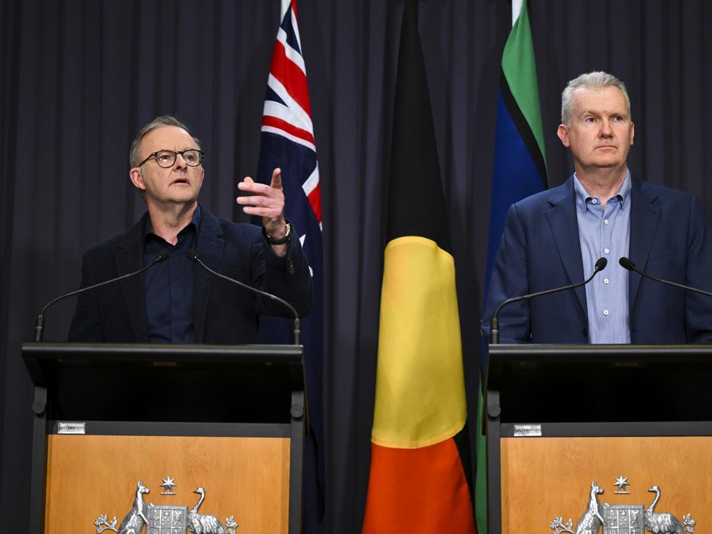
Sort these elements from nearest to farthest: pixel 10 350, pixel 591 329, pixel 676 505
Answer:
1. pixel 676 505
2. pixel 591 329
3. pixel 10 350

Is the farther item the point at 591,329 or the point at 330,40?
the point at 330,40

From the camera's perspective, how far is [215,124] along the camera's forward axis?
842 centimetres

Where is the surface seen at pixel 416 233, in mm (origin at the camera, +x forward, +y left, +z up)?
(7152, -239, 131)

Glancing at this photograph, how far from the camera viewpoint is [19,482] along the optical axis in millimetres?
8000

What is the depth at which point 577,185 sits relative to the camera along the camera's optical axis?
19.0ft

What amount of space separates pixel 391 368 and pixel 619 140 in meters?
1.52

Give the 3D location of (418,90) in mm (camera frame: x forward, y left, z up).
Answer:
(7523, -263, 738)

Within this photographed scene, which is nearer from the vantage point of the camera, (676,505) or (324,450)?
(676,505)

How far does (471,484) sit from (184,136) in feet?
6.68

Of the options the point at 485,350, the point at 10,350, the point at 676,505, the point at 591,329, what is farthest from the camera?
the point at 10,350

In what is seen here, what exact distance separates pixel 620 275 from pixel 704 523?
173cm

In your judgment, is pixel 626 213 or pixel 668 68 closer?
pixel 626 213

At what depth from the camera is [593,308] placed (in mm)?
5449

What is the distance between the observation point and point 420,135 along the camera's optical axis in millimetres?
7410

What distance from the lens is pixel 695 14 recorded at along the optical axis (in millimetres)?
8437

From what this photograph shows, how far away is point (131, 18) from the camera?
8.59 meters

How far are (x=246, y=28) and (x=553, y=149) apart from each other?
156 cm

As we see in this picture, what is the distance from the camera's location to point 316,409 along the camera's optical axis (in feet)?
24.1

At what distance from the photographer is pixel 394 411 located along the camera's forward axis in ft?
21.8

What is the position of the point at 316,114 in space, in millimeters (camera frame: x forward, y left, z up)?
(8375, 183, 711)

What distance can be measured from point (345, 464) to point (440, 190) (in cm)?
136

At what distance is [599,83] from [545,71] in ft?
8.63
